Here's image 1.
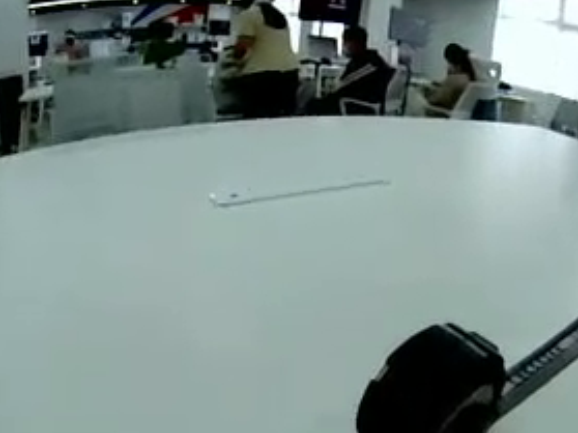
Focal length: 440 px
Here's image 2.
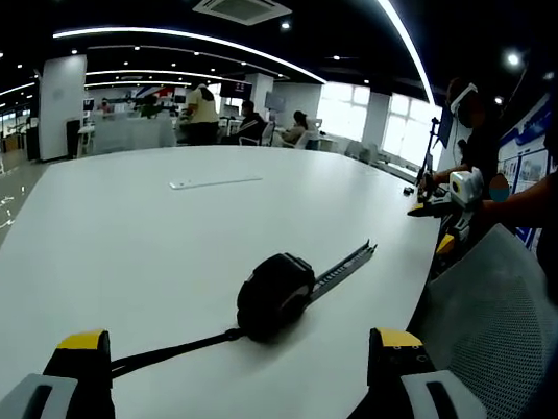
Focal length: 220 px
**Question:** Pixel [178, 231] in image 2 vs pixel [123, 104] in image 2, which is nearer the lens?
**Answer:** Pixel [178, 231] in image 2.

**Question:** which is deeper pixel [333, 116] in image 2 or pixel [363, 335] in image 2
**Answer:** Pixel [333, 116] in image 2.

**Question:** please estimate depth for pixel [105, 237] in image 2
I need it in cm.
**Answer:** ~29.5 cm.

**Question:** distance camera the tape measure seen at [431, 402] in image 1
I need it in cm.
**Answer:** ~18.3 cm.

